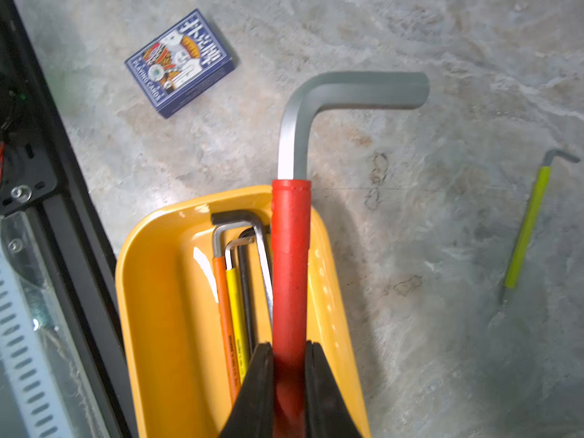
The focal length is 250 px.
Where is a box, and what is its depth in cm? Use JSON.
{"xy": [185, 60], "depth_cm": 24.0}
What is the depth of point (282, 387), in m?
0.09
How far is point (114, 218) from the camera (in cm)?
25.2
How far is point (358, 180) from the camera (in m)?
0.25
